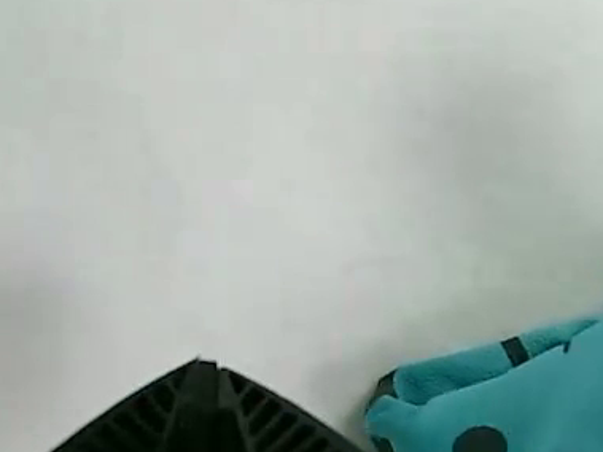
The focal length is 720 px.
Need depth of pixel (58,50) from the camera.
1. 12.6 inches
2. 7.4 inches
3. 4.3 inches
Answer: 2
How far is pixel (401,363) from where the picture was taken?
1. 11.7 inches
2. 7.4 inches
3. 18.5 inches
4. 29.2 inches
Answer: 2
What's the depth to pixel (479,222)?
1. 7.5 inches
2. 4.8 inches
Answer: 1
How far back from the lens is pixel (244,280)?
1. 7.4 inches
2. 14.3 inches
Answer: 1
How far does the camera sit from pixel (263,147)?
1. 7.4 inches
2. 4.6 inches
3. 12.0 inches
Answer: 1
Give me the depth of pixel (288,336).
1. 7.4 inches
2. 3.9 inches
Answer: 1
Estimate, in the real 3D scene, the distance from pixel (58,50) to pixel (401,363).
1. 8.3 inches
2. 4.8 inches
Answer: 2
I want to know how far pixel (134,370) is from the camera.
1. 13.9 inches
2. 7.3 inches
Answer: 2
